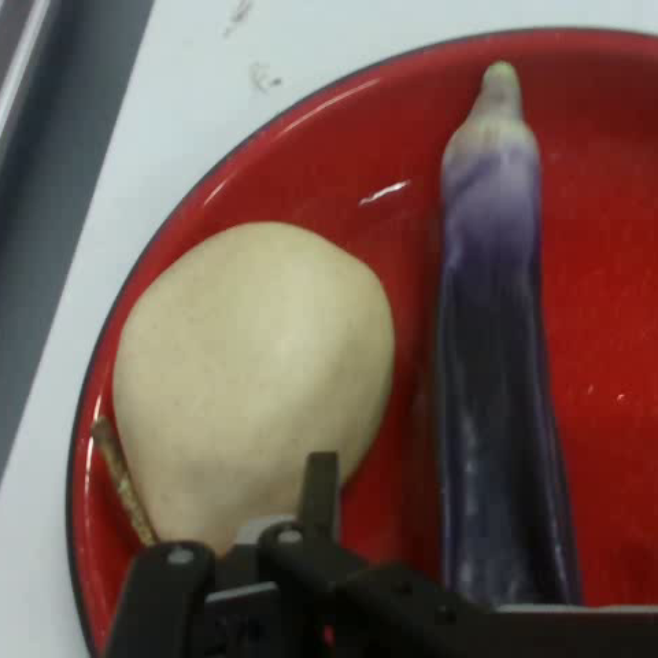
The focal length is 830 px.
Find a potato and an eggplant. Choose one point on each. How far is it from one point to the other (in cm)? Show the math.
Potato: at (252, 362), depth ≈ 19.8 cm
Eggplant: at (506, 517), depth ≈ 19.7 cm
Gap across the image ≈ 7.1 cm
Depth gap = 19.8 − 19.7 = 0.1 cm
Straight-line distance = √(gap across the image² + depth gap²) = √(7.1² + 0.1²) = 7.1 cm
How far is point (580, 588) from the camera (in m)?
0.195
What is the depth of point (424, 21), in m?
0.308
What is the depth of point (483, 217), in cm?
23.2
